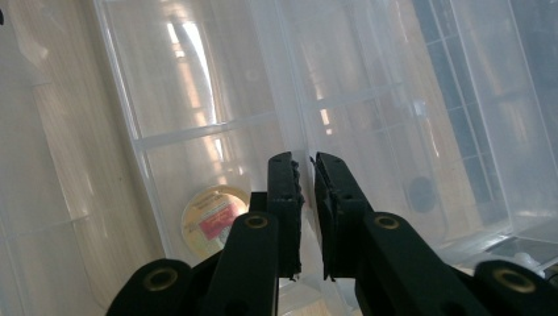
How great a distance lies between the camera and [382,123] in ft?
1.104

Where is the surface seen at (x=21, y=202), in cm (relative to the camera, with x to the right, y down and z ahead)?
(-20.9, 3.6, 23.1)

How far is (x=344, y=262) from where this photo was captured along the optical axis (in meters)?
0.080

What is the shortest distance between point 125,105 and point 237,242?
0.249m

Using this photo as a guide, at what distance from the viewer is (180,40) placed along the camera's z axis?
287mm

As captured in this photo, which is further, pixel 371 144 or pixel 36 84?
pixel 371 144

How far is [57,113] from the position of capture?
24.6 cm

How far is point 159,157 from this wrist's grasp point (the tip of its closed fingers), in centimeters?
19.8

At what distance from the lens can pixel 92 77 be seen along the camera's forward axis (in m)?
0.258

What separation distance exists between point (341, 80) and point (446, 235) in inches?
9.34

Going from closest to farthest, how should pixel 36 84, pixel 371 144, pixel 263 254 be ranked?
pixel 263 254, pixel 36 84, pixel 371 144

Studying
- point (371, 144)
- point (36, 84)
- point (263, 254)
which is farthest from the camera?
point (371, 144)

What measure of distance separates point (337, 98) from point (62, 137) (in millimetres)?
269

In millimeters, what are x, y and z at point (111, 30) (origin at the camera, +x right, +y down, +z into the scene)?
(-157, -119, 267)

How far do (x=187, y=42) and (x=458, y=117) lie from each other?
344 mm

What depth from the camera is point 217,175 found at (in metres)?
0.285

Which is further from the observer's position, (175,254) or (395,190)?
(395,190)

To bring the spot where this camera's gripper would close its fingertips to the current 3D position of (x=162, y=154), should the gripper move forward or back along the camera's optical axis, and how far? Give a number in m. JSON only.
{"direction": "forward", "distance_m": 0.158}

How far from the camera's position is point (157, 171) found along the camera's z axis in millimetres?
267

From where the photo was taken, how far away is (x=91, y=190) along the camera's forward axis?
248 mm

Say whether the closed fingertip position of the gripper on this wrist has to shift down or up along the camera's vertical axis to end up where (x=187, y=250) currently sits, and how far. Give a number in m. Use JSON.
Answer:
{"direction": "down", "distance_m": 0.081}

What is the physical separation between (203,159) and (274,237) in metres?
0.228

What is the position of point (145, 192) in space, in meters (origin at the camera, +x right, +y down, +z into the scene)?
(-0.122, 0.032, 0.262)

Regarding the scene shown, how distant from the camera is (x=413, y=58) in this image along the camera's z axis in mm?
355

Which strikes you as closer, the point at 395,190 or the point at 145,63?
the point at 145,63

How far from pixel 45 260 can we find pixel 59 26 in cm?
20.2

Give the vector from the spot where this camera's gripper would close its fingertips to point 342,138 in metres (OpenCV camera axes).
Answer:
(0.063, -0.028, 0.209)
